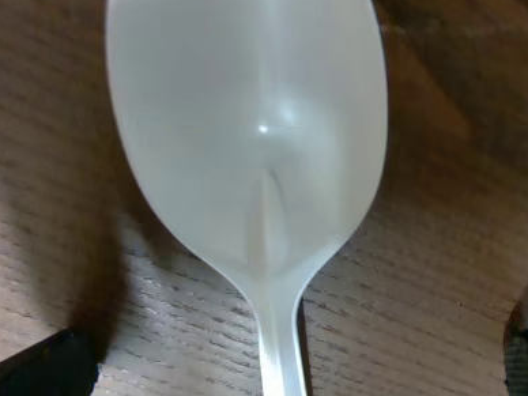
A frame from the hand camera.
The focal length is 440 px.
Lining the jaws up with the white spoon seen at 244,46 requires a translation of 0.006 metres left and 0.064 metres up.
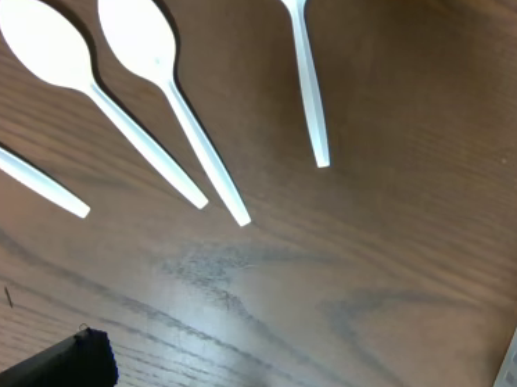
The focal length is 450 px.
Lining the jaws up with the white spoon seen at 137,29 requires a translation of 0.111 metres left and 0.043 metres up.
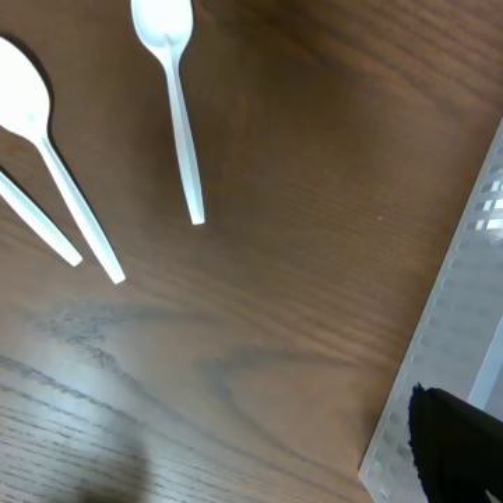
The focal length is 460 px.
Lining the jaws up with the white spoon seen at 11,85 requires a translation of 0.111 metres left and 0.042 metres up.
